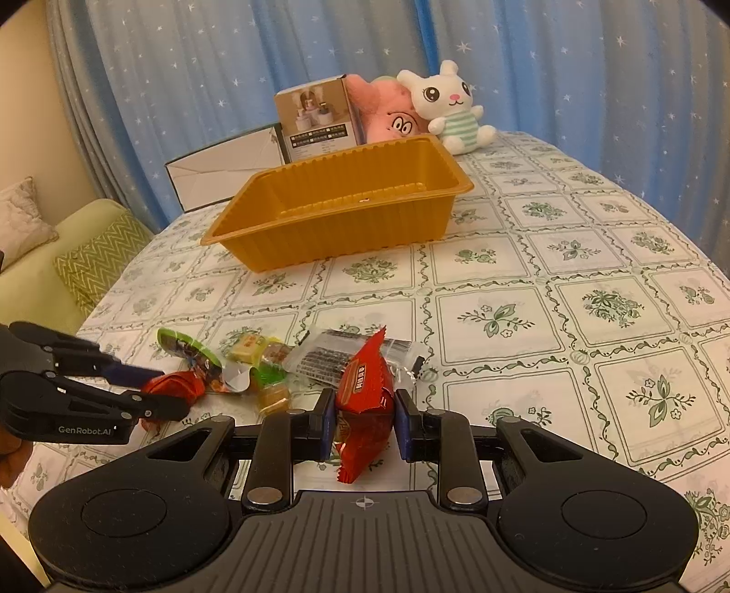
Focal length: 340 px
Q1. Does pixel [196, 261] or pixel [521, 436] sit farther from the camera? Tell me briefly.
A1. Farther: pixel [196, 261]

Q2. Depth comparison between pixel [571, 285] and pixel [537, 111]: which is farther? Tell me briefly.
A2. It's pixel [537, 111].

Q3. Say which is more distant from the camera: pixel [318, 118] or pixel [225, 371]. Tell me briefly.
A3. Pixel [318, 118] is more distant.

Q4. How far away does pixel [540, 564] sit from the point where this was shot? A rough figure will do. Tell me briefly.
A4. Roughly 4 cm from the viewpoint.

